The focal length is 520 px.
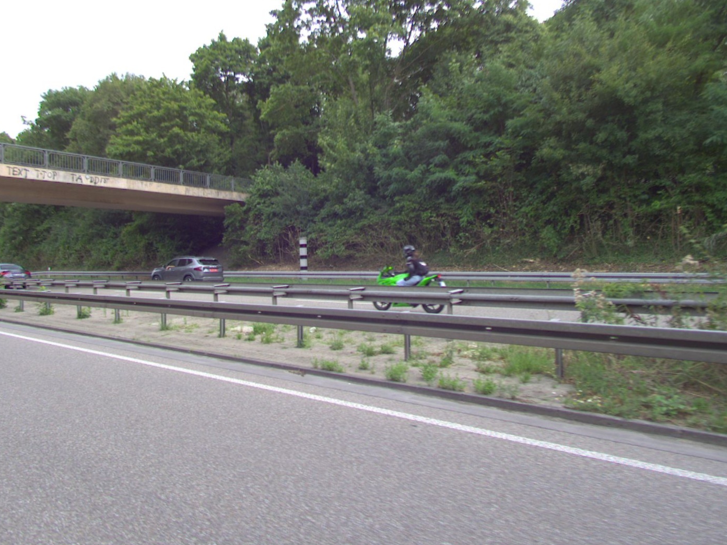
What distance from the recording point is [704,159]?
65.9 feet

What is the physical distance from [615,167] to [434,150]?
9.09m

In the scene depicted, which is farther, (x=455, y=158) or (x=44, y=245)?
(x=44, y=245)

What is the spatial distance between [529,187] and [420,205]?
5355 millimetres

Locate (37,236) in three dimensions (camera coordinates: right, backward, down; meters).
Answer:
(-37.46, -56.03, -3.95)

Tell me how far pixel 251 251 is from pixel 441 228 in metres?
12.9

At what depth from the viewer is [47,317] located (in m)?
12.5

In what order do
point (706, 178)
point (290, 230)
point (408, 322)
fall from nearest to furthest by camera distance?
point (408, 322) < point (706, 178) < point (290, 230)

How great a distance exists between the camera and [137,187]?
94.9 feet

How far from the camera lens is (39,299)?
16.8m

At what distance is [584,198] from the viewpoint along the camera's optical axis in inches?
900

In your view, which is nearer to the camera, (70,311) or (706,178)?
(70,311)

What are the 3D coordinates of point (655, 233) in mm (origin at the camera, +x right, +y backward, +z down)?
(11413, -22024, -1506)

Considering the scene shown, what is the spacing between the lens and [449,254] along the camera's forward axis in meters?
26.5

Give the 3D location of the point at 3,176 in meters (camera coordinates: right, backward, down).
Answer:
(-17.72, -23.73, -4.58)

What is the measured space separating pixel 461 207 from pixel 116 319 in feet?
57.8

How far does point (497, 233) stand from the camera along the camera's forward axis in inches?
994

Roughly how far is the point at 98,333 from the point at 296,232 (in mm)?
22268

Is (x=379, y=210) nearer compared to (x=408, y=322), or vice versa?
(x=408, y=322)

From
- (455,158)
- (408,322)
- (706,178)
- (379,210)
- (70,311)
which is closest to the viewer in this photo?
(408,322)

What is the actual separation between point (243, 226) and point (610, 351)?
31325mm

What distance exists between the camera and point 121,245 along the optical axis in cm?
4406

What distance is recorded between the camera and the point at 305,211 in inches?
1283
